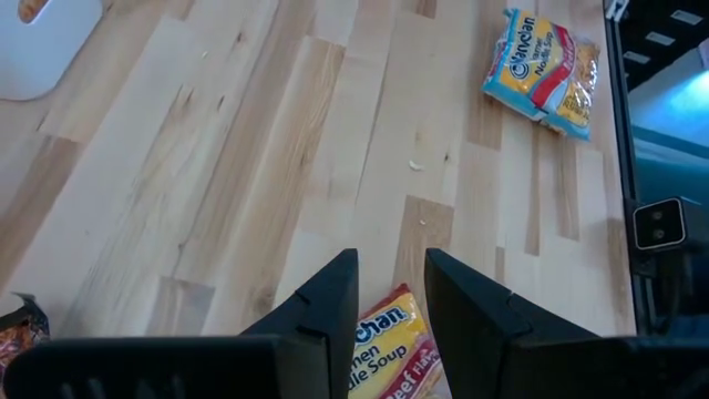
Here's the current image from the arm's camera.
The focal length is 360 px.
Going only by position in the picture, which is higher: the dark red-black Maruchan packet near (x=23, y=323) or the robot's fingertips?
The robot's fingertips

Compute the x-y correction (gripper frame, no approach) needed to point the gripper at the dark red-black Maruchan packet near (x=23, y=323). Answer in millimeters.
Left: 206 mm and down: 82 mm

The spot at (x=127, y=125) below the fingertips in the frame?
No

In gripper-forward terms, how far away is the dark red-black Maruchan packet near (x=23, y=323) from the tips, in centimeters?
Around 7.4 cm

